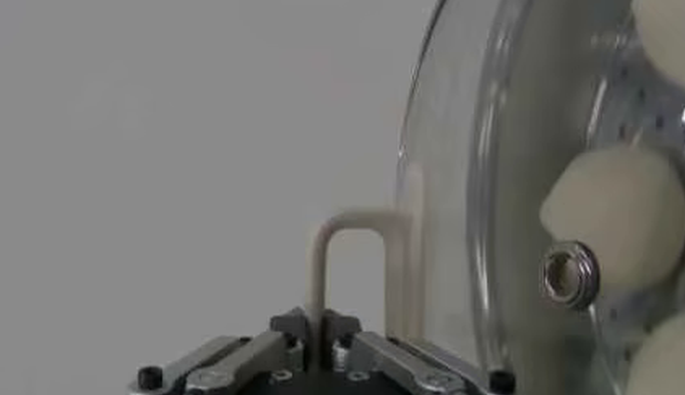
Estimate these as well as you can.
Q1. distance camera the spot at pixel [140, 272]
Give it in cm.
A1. About 56.3cm.

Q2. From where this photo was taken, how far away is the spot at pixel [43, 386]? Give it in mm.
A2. About 550mm.

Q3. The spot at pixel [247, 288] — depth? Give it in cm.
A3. About 57.6cm.

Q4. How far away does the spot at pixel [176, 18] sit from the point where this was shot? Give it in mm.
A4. About 566mm.

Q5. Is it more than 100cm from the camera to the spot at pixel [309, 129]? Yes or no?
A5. No.

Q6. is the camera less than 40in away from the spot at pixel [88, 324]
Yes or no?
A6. Yes.

